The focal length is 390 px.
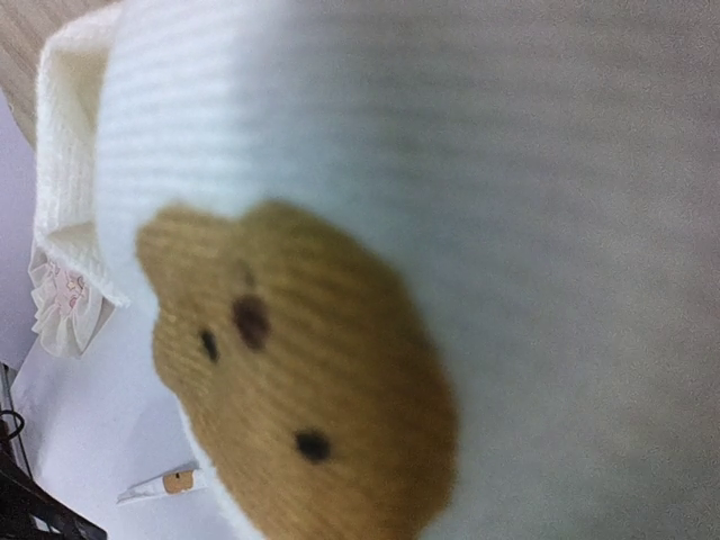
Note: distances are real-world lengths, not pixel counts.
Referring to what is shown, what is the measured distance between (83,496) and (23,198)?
34.8 cm

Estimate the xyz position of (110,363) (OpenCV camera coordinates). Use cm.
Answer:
(-19.7, 7.6, 26.7)

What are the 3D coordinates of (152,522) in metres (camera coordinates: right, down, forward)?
(-0.118, 0.149, 0.174)

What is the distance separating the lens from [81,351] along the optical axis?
0.292 m

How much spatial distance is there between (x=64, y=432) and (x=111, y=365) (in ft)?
0.274

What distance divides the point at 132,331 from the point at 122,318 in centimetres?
2.6

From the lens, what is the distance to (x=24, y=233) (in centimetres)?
35.0

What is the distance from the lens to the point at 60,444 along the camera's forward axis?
9.57 inches

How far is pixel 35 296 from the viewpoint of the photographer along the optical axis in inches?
12.54

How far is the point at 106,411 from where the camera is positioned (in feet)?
0.788

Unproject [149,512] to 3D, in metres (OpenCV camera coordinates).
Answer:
(-0.122, 0.145, 0.179)

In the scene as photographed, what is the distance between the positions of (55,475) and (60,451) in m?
0.022

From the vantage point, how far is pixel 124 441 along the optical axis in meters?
0.217

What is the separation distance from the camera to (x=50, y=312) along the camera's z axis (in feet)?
0.949

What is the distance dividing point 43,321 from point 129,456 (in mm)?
182

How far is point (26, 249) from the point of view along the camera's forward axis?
354 mm

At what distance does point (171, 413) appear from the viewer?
0.213 m
